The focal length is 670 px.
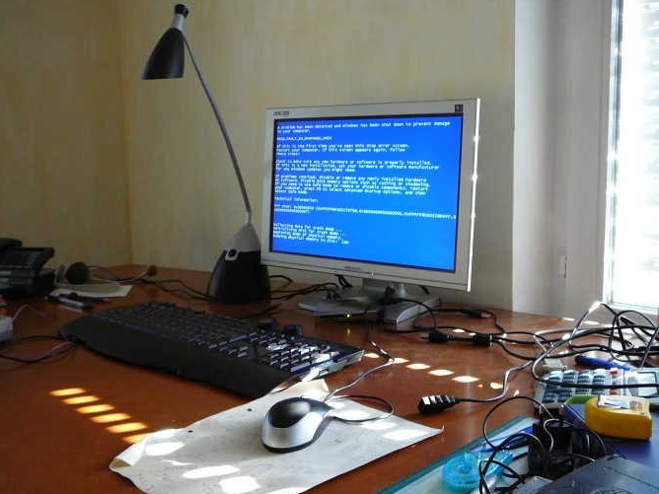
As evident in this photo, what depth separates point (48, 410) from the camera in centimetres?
95

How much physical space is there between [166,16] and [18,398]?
1511 mm

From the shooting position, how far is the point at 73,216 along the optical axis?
7.38 ft

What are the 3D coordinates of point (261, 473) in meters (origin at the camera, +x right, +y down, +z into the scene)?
(-0.07, 0.25, 0.73)

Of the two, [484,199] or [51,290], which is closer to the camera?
[484,199]

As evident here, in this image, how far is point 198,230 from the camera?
2.14 m

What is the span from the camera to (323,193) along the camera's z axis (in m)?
1.49

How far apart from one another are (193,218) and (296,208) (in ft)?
2.33

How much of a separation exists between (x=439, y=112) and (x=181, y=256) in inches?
46.2

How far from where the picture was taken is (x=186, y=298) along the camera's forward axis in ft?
5.48

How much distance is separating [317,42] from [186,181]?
680mm

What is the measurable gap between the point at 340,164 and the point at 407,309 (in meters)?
0.35

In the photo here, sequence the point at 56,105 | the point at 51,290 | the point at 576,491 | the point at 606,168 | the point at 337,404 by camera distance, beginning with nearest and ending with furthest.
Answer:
1. the point at 576,491
2. the point at 337,404
3. the point at 606,168
4. the point at 51,290
5. the point at 56,105

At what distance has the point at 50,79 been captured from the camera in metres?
2.15

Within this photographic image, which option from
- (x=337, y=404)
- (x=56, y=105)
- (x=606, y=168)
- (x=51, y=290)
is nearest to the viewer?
(x=337, y=404)

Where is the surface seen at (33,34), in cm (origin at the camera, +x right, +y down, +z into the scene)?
(-93, -67, 209)

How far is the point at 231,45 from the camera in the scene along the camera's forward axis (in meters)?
1.96

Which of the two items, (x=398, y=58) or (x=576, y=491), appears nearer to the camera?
(x=576, y=491)

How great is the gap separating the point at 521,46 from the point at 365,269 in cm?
57

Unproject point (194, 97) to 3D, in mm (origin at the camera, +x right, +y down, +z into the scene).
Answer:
(-423, -471, 2100)

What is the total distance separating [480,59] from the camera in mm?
1452

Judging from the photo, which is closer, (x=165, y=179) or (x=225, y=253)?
(x=225, y=253)

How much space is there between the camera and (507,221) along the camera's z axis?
146 cm
